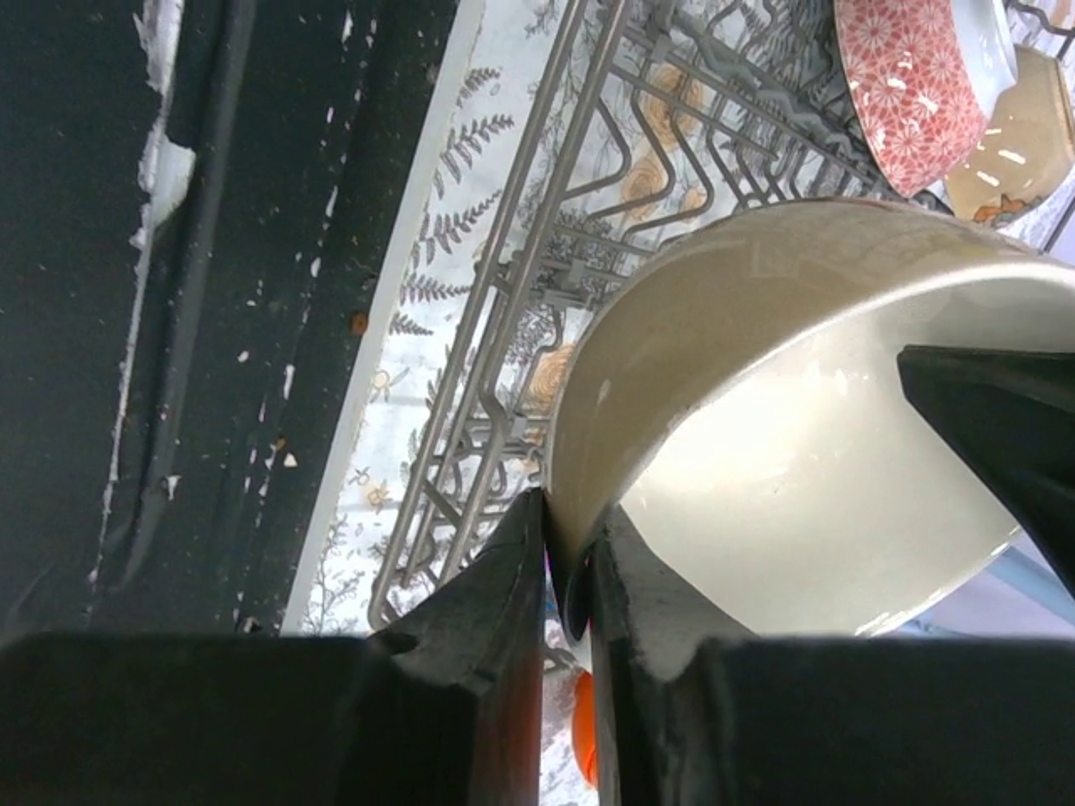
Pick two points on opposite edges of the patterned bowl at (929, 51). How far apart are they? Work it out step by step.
Real size: about 7.7 cm
Edges: (853, 103), (1015, 66)
Size in the image = sqrt((1015 - 853)^2 + (103 - 66)^2) = 166 px
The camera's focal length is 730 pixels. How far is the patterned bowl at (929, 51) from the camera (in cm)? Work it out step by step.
Depth = focal length * real size / size in the image = 730 * 7.7 / 166 = 33.9 cm
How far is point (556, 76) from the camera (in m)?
0.299
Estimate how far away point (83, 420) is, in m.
0.248
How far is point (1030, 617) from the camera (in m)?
0.734
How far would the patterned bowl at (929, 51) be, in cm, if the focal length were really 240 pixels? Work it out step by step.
Depth = focal length * real size / size in the image = 240 * 7.7 / 166 = 11.1 cm
